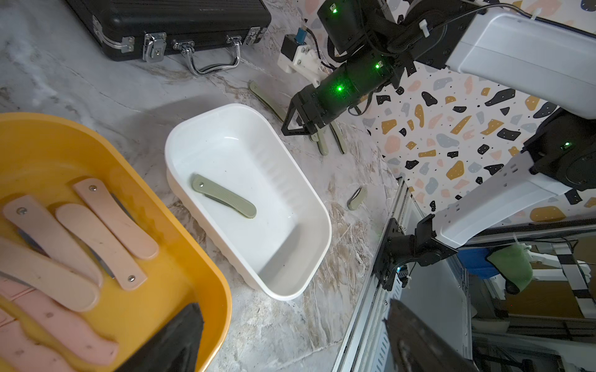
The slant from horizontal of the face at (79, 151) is 81°.
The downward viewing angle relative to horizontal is 44°.
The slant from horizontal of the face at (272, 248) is 2°.
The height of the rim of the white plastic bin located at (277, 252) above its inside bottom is 2.4 in.
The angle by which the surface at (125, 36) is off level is 86°.
